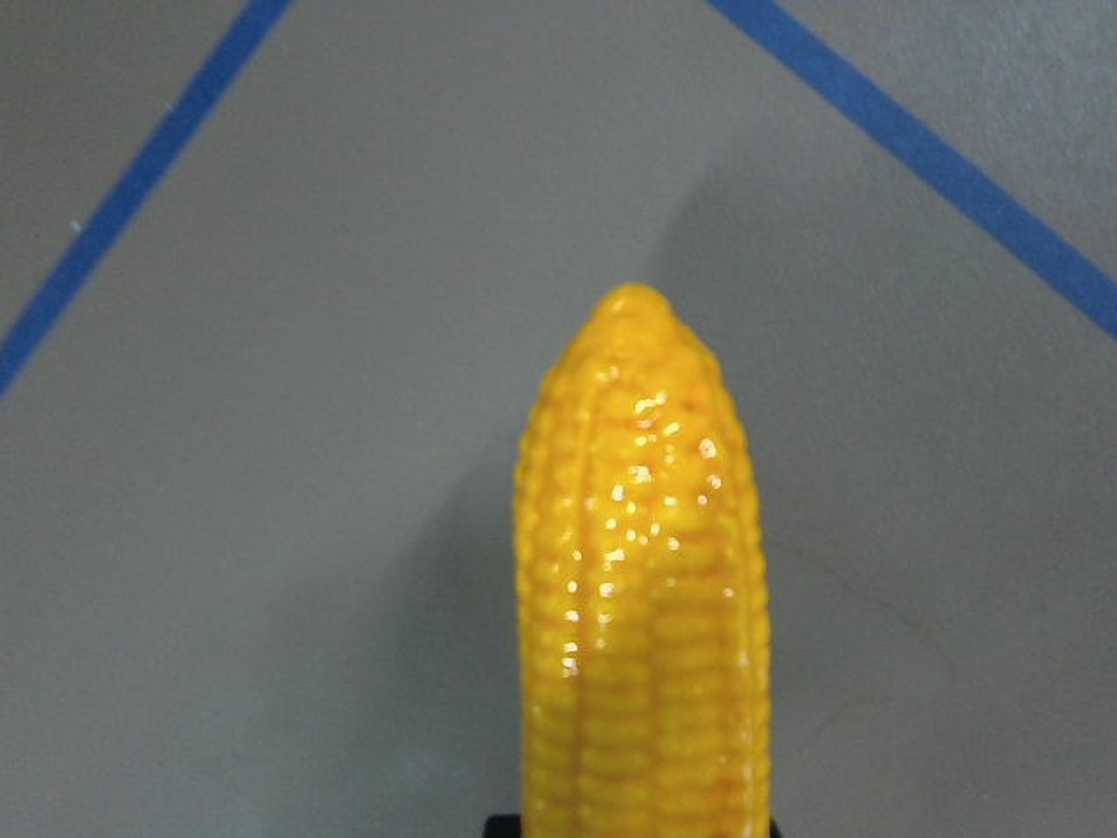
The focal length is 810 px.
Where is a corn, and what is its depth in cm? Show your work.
Pixel: (641, 592)
Edge pixels: (517, 566), (763, 559)
Apparent span = √((763 - 517)² + (566 - 559)²) = 246 px
Actual span ≈ 4.0 cm
Distance = focal length × actual span / apparent span = 810 × 4.0 / 246 = 13.2 cm
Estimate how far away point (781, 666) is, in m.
0.20
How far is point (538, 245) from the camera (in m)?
0.21
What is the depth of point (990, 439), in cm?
19.7
